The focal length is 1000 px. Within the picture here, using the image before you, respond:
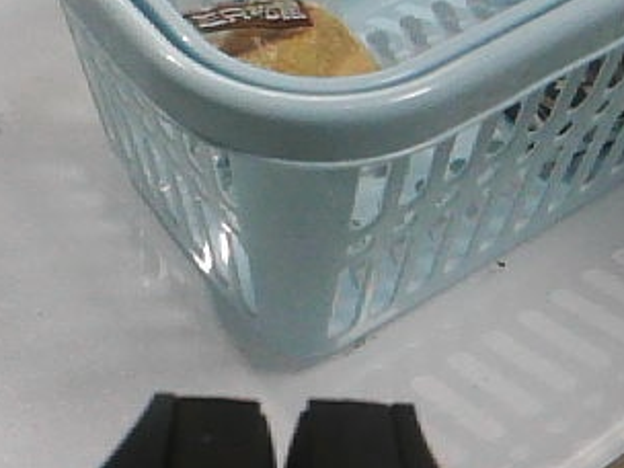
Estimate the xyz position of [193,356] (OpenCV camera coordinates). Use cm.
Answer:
(-4.9, 5.1, 41.9)

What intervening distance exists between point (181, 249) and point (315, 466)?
14.05 inches

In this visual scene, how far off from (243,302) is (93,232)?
0.318 ft

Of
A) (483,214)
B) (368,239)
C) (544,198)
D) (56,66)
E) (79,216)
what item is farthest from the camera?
(56,66)

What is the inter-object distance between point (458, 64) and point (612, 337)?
0.21m

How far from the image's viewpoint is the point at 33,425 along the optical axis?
39.9 cm

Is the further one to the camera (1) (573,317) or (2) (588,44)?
(1) (573,317)

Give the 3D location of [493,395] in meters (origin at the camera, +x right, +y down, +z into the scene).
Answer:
(0.074, 0.066, 0.413)

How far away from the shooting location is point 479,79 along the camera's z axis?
26.4cm

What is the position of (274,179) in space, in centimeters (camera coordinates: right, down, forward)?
(-1.1, -1.6, 30.1)

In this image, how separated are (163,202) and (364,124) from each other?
7.71 inches

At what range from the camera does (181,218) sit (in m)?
0.42

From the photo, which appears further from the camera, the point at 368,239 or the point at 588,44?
the point at 368,239

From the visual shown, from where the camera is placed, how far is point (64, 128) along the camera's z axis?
1.624 ft

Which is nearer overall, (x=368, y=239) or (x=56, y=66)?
(x=368, y=239)

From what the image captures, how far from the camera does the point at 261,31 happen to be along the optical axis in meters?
0.45

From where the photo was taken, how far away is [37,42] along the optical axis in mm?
532

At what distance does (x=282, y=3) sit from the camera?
463mm

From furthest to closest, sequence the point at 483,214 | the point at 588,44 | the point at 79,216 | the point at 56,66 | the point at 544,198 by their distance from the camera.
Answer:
the point at 56,66 > the point at 79,216 > the point at 544,198 > the point at 483,214 > the point at 588,44

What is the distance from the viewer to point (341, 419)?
4.27 inches

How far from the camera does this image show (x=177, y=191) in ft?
1.31

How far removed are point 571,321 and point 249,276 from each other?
0.494 ft

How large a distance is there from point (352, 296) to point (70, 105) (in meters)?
0.20
